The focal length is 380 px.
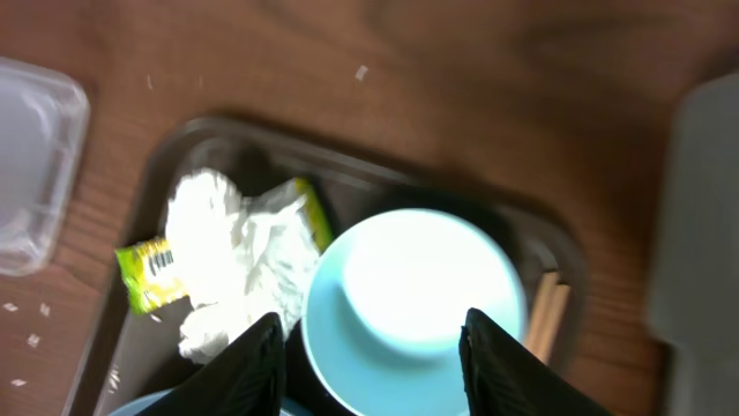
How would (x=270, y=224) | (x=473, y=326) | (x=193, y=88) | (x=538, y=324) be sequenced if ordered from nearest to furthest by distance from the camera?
(x=473, y=326) < (x=270, y=224) < (x=538, y=324) < (x=193, y=88)

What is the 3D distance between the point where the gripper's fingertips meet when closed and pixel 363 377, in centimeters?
14.4

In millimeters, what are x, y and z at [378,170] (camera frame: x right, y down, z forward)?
(8, -24, 255)

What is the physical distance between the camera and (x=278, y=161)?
0.848 feet

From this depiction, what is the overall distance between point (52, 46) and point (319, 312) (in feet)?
0.903

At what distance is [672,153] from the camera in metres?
0.254

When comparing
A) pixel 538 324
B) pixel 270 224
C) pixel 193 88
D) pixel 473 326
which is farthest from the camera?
pixel 193 88

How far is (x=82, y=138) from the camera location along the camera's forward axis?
0.878 feet

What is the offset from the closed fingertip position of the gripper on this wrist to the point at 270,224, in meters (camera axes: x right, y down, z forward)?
(-0.051, -0.025, 0.107)

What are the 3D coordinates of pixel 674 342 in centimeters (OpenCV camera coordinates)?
(18.7, 8.3, 22.5)

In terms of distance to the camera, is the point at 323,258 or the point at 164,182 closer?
the point at 323,258

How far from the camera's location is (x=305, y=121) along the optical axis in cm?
26.3

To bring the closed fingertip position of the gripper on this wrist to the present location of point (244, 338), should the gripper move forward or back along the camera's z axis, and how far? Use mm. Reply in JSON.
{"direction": "back", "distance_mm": 17}

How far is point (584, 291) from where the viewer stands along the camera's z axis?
9.84 inches

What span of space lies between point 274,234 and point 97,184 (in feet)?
0.511

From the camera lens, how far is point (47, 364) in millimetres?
260

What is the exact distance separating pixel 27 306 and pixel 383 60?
30.6cm

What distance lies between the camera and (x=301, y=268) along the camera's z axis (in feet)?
0.739

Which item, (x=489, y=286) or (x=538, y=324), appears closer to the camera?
(x=489, y=286)

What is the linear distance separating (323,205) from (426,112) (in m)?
0.096

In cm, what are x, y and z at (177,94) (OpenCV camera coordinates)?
(-13.6, -8.0, 26.7)

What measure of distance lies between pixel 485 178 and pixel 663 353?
6.49 inches

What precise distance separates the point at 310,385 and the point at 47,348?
0.187 metres

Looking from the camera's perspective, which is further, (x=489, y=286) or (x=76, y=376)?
(x=76, y=376)

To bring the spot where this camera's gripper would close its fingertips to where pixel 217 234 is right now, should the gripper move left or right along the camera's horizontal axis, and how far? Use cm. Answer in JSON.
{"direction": "left", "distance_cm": 8.3}

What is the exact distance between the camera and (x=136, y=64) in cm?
27.0

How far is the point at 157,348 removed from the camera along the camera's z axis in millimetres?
255
